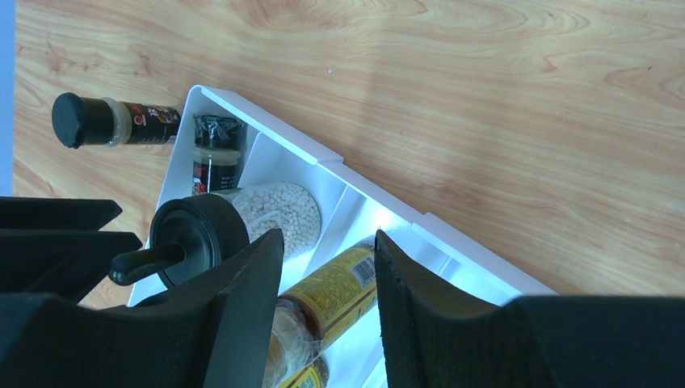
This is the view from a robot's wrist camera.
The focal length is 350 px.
- Along the approach direction, how far must the gripper still advance to reach the white tray at x=460, y=252?
- Close to 2.2 cm.
- does the black-lidded jar at x=103, y=121 fall within 50 cm of gripper tips
(Y/N)
- Y
- In image terms, is the white tray at x=460, y=252 left of the end effector? (Y/N)
- N
